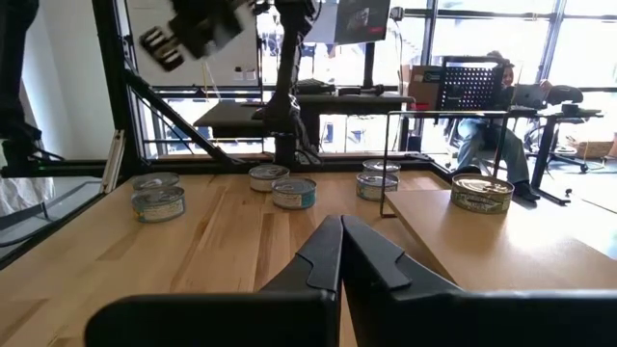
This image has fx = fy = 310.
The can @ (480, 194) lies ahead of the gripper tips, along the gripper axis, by 32.4 cm.
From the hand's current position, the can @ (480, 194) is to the right.
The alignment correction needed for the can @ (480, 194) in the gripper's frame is 23.2 cm to the right and 13.2 cm down.
